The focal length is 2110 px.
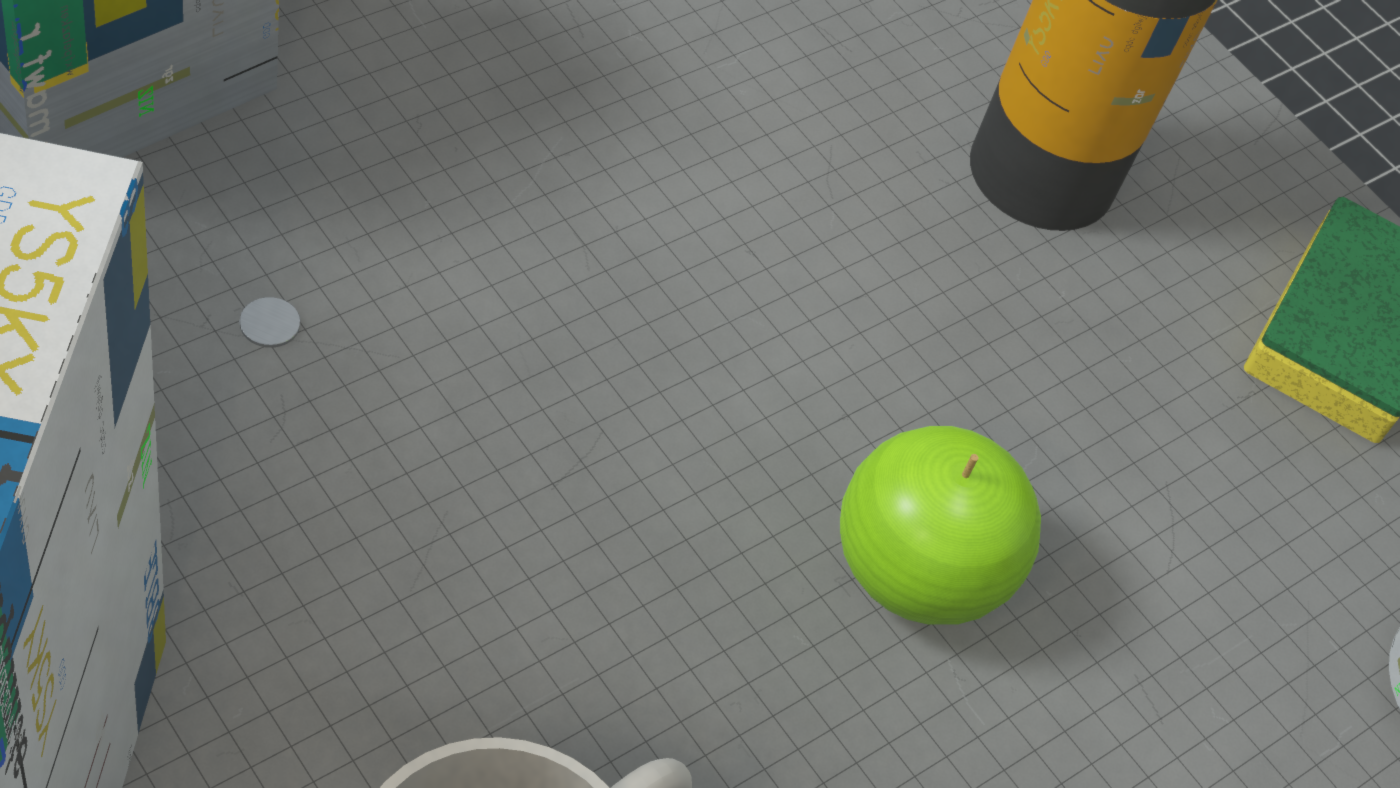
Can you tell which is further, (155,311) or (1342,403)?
(1342,403)

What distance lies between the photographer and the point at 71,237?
0.456 meters

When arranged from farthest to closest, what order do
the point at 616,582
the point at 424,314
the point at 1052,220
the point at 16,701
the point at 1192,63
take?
1. the point at 1192,63
2. the point at 1052,220
3. the point at 424,314
4. the point at 616,582
5. the point at 16,701

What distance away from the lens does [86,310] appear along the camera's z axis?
447 millimetres

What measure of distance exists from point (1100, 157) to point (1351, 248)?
4.26 inches

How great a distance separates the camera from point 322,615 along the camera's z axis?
0.667 m

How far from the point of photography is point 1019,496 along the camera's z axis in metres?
0.674

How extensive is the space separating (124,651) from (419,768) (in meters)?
0.103

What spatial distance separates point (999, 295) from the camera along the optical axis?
2.612 ft

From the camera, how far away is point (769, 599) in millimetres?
700

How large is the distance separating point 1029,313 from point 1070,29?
110 mm

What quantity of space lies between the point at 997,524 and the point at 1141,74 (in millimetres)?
189

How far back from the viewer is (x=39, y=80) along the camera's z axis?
27.55 inches

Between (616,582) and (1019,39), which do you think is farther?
(1019,39)

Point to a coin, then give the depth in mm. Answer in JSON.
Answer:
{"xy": [270, 322], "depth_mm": 726}

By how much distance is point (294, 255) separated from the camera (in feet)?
2.452

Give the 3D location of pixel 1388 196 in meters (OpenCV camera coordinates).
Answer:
(0.686, -0.197, 2.101)

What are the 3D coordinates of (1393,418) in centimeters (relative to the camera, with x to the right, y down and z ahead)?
(25.4, 0.9, 77.3)
